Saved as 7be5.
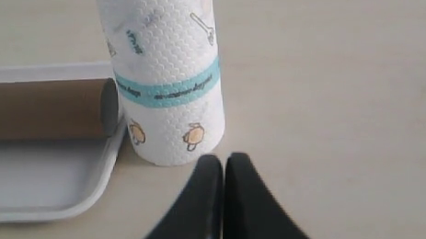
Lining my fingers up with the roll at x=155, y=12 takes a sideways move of 4.4 cm left.
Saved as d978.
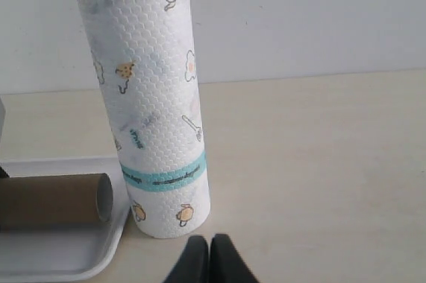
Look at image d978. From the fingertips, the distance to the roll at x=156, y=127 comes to 19.1 cm.
